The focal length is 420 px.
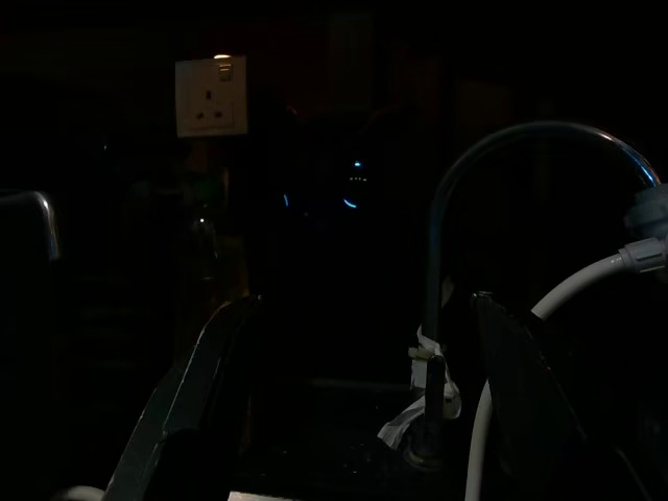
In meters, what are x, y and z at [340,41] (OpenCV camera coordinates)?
(0.006, -0.205, 0.429)

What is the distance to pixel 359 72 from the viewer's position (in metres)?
0.43

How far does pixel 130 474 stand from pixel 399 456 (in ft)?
1.24

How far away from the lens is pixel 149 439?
64mm

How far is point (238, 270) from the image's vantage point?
39.2 centimetres

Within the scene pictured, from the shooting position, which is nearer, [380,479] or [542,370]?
[542,370]

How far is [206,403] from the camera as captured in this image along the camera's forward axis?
0.07 m

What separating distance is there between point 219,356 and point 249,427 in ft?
1.25

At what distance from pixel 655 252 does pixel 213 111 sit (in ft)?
1.33

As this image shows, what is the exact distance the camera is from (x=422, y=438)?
370 mm

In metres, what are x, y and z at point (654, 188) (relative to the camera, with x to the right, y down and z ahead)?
(0.195, -0.033, 0.256)

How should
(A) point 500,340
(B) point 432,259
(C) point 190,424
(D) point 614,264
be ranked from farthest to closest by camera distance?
(B) point 432,259, (D) point 614,264, (A) point 500,340, (C) point 190,424

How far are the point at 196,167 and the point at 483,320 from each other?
0.41 metres

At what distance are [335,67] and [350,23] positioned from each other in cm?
4.5

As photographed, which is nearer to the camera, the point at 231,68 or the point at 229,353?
the point at 229,353

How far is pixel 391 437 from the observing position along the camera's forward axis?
1.100ft

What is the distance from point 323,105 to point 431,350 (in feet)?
0.86

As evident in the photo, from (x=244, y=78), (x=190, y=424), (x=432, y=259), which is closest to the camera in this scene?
(x=190, y=424)

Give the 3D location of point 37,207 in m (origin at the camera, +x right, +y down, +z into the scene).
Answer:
(-0.163, -0.019, 0.230)

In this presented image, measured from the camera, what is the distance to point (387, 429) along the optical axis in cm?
33.7

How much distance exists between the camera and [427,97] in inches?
16.50

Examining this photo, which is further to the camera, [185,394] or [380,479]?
[380,479]

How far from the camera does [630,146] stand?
0.27 m
